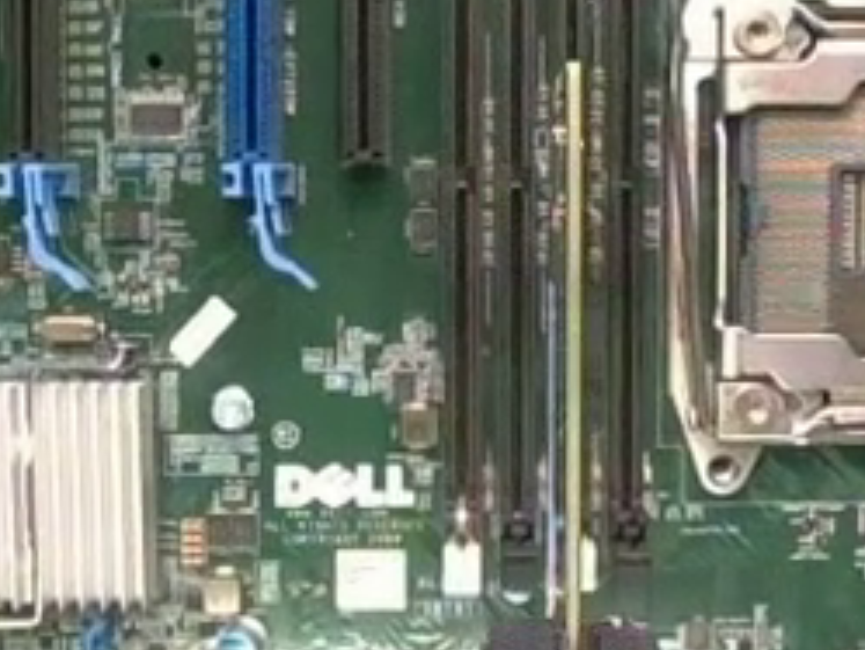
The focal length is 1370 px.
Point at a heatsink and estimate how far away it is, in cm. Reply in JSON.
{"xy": [26, 474], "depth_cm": 25.2}
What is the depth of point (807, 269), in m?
0.256
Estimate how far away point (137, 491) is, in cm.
25.1
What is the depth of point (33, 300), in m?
0.258
